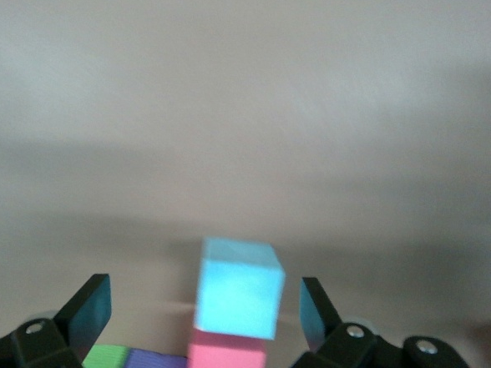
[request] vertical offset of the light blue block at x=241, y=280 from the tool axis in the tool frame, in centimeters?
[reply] Down by 3.0 centimeters
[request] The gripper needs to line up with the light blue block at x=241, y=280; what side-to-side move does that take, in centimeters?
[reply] Right by 2.2 centimeters
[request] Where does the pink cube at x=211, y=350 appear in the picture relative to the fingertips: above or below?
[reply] Below
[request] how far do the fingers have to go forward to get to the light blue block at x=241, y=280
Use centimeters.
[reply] About 8.4 centimeters
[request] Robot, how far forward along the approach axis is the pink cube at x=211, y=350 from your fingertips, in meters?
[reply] About 0.082 meters
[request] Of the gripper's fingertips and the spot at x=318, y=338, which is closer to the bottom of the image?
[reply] The spot at x=318, y=338
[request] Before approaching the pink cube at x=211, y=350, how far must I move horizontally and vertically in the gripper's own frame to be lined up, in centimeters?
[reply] Left by 0.1 centimeters and down by 8.7 centimeters
